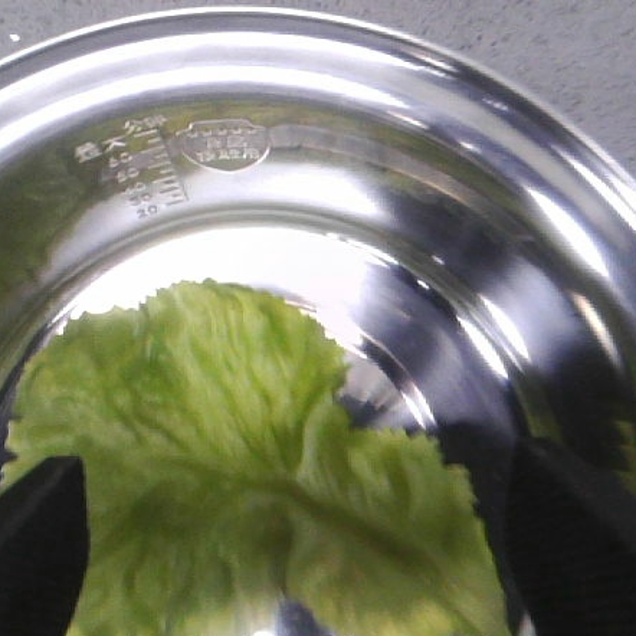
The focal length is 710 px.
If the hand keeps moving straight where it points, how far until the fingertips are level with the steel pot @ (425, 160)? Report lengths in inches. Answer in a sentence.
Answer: Along where the gripper points, the separation between its tips and the steel pot @ (425, 160) is 4.0 inches.
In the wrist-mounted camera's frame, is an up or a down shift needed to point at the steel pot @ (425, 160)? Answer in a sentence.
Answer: In this camera frame, the fingers aim at the steel pot @ (425, 160) once they move up.
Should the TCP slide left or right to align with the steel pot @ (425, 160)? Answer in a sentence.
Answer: Aligning the TCP with the steel pot @ (425, 160) requires a shift to the right.
